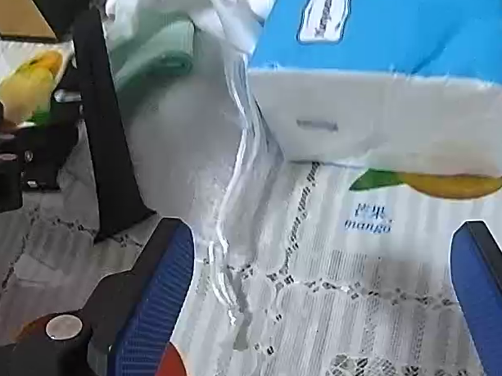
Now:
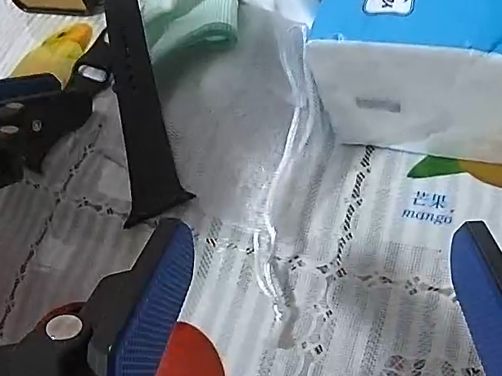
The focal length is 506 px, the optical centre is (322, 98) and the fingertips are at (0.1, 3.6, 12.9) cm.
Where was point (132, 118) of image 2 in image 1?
[98, 140]
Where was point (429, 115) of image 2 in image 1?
[364, 133]
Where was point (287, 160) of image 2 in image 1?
[237, 178]
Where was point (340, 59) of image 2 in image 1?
[278, 85]
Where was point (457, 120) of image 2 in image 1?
[390, 137]
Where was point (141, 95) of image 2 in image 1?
[106, 118]
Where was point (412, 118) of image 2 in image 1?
[349, 136]
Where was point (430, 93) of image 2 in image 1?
[363, 114]
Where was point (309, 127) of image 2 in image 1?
[256, 147]
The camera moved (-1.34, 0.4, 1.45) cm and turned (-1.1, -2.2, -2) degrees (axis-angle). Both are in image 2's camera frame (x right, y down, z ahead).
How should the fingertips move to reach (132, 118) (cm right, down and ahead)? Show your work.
In image 1: (98, 140)
Lens distortion: too large to triangulate
Estimated depth ≈ 20.4 cm
Right of the camera ≈ -8.1 cm
Down from the camera ≈ 0.8 cm
Offset = (right, down, depth) - fingertips = (-8.1, 0.8, 20.4) - (0.1, 3.6, 12.9) = (-8.2, -2.8, 7.5) cm
Would the fingertips close on that exact spot? no
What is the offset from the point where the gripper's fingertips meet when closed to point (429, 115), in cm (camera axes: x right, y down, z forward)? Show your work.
In image 1: (364, 133)
Lens distortion: small
Without the rotation = (364, 133) rotated by (1.1, 2.2, 2) degrees = (382, 125)
Shift in x = 382 - 429 = -47 px
Pixels from centre = 382 - 322 = 60 px
Depth = (focal length * move right - pixels from centre * move ahead) / shift = (506 * (-1.34) - 60 * 1.45) / (-47) = (-678.04 - 87) / (-47) = -765.04 / (-47) = 16.3 cm
Right of the camera = (x - centre x) * depth / focal length = (429 - 322) * 16.3 / 506 = 3.4 cm
Down from the camera = (y - centre y) * depth / focal length = (115 - 98) * 16.3 / 506 = 0.5 cm
Offset = (right, down, depth) - fingertips = (3.4, 0.5, 16.3) - (0.1, 3.6, 12.9) = (3.3, -3.1, 3.4) cm
Would the fingertips close on that exact spot? no
